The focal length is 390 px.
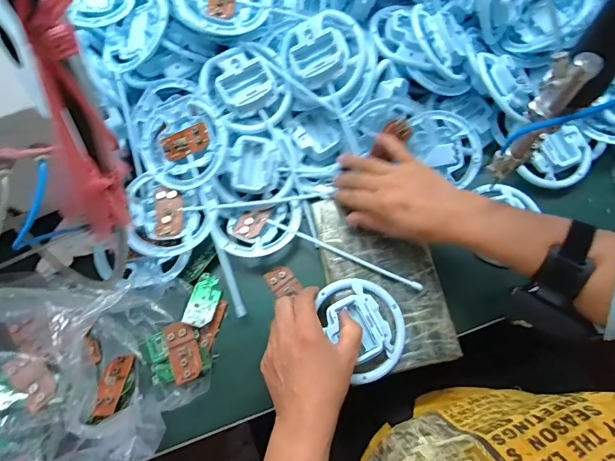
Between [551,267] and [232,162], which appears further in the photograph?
[232,162]

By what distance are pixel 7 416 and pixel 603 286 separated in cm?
54.9

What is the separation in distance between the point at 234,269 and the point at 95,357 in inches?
6.70

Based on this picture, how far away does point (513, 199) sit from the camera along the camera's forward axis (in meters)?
0.488

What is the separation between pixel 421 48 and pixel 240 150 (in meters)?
0.244

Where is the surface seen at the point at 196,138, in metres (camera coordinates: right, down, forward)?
(-0.126, -0.105, 0.446)

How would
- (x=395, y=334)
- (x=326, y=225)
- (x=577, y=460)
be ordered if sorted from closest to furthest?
1. (x=577, y=460)
2. (x=395, y=334)
3. (x=326, y=225)

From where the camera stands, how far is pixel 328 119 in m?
0.485

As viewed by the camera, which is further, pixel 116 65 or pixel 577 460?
pixel 116 65

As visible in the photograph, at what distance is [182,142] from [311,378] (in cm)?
28.9

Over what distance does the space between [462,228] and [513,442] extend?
186 mm

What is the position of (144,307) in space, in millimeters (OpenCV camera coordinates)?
(-183, 86, 455)

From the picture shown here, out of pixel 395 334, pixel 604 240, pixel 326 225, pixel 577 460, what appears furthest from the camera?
pixel 326 225

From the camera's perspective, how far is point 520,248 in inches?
14.20

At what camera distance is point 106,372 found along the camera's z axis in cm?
43.0

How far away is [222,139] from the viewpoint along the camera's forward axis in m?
0.436

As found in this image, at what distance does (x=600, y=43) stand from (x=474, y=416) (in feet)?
0.995

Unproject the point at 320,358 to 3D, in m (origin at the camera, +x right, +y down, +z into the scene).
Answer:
(0.012, 0.114, 0.359)

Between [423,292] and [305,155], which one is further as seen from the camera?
[305,155]

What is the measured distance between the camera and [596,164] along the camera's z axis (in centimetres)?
50.7

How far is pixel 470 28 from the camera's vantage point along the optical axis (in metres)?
0.474

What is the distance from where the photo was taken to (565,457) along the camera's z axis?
23.4cm

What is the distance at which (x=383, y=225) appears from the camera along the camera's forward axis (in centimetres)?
41.9
